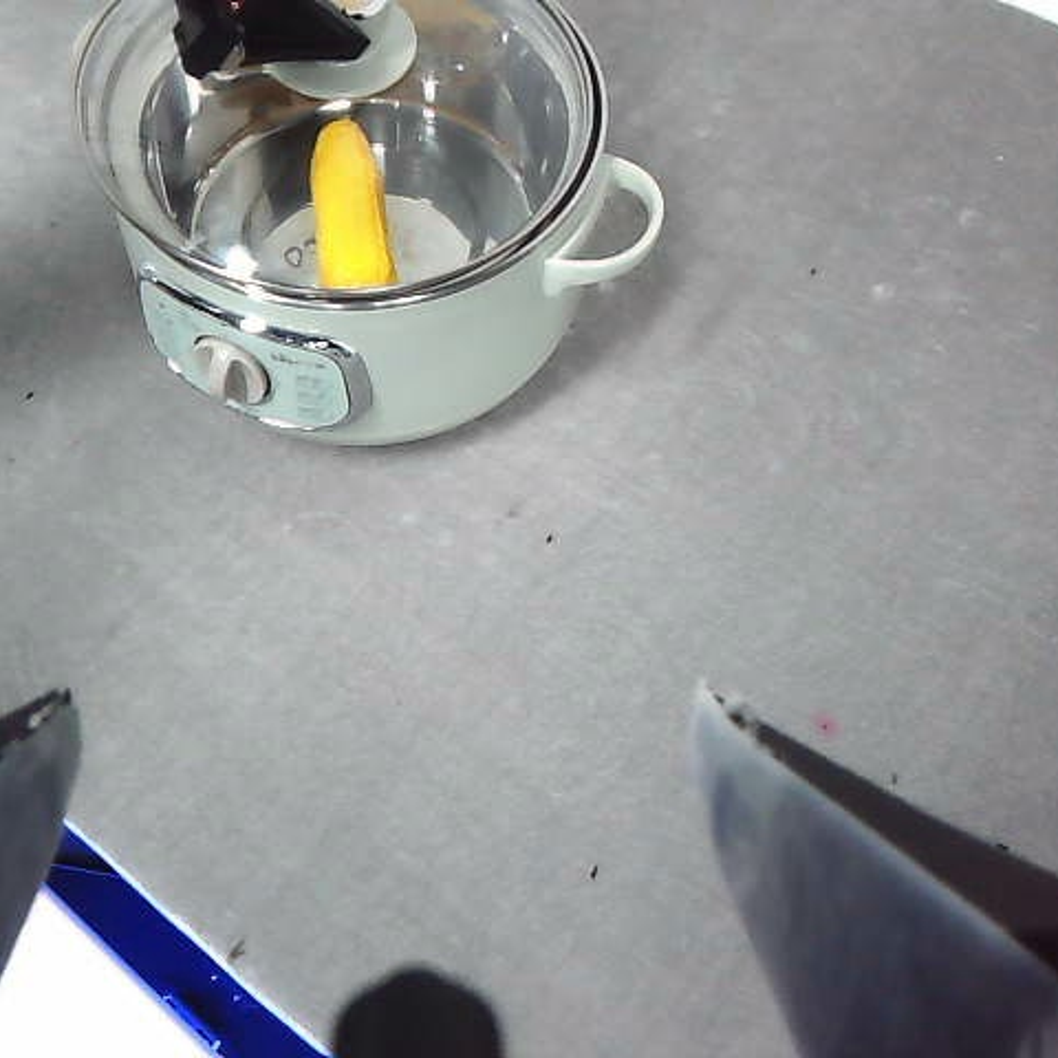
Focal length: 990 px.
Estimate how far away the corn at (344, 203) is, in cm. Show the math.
Actual size ≈ 3.7 cm
Endpoints: (314, 205), (384, 201)
Apparent size = √((384 − 314)² + (205 − 201)²) = 70 px
Distance = focal length × actual size ÷ apparent size = 990 × 3.7 ÷ 70 = 52.3 cm
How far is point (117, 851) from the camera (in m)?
0.455
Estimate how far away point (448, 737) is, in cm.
47.7
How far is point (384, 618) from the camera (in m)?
0.503
